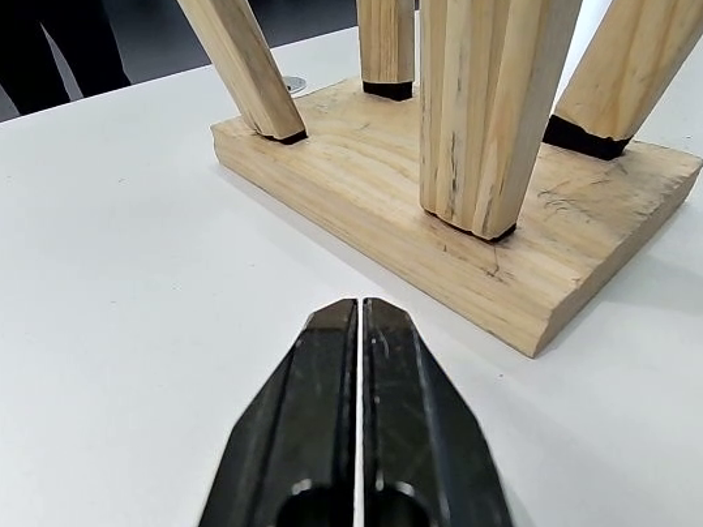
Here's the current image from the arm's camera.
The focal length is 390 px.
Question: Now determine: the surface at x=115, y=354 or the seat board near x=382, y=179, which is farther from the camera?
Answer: The seat board near x=382, y=179

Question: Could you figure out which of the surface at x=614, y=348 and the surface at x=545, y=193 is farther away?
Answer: The surface at x=545, y=193

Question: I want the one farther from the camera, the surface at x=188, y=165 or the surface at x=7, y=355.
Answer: The surface at x=188, y=165

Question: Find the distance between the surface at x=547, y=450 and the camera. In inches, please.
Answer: 4.5 inches

